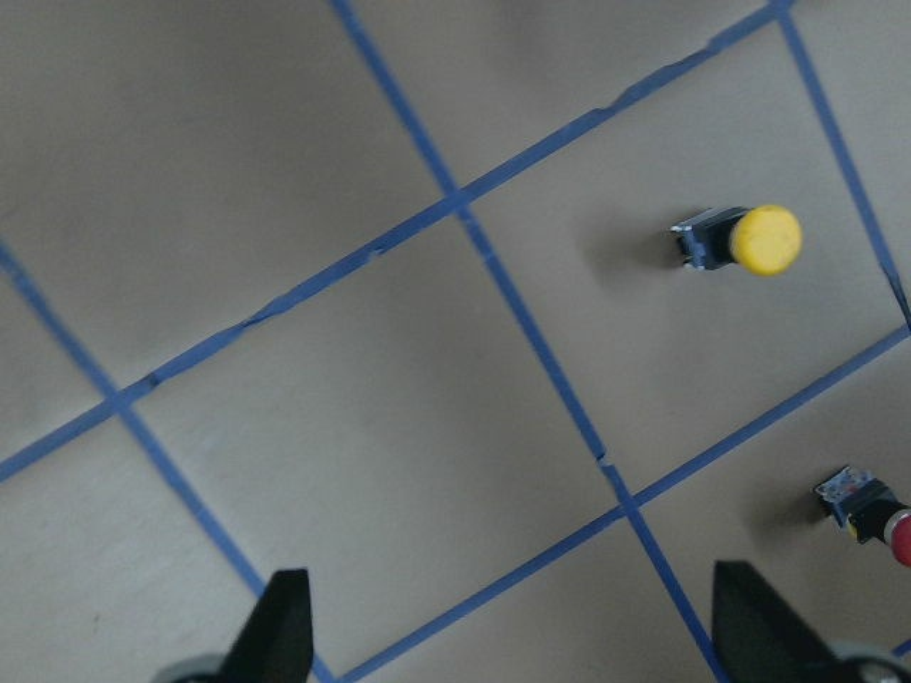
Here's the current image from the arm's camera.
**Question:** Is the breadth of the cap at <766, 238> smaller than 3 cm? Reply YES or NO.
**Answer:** NO

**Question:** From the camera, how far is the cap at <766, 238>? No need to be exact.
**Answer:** Roughly 16 in.

